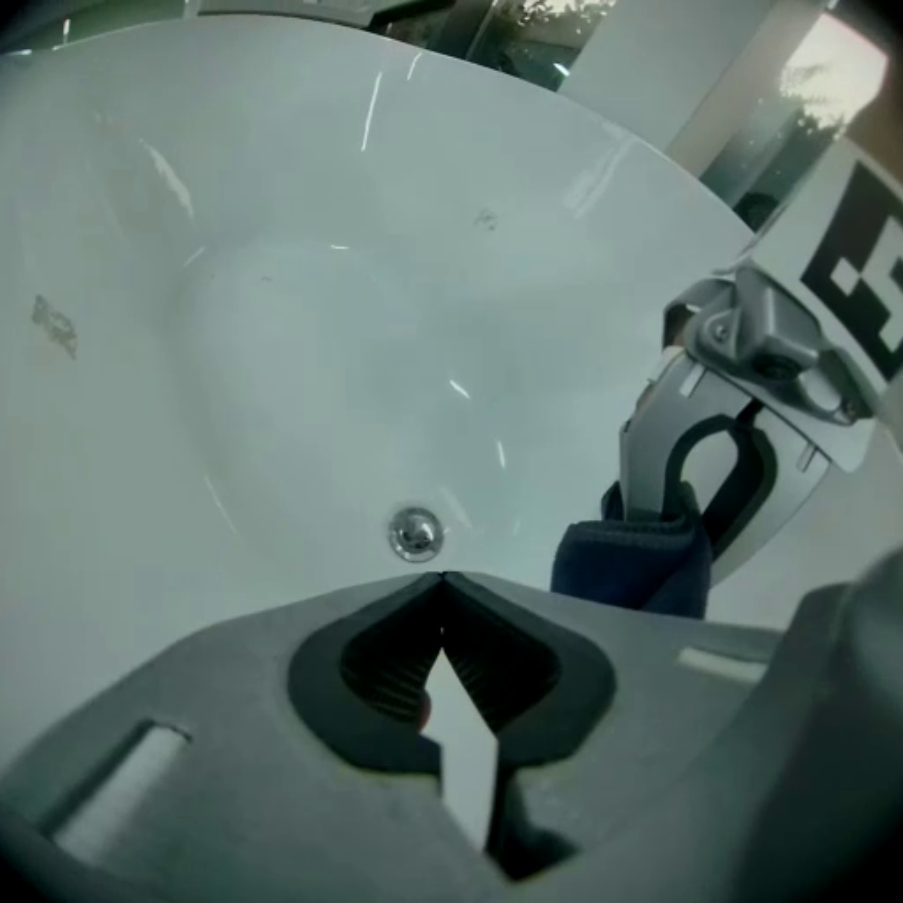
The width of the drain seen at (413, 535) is 6.8 cm.
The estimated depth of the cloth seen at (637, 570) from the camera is 8.7 cm.
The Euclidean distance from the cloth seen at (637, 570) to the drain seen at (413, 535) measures 26.7 cm.
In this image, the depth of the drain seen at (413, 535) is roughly 32.0 cm.
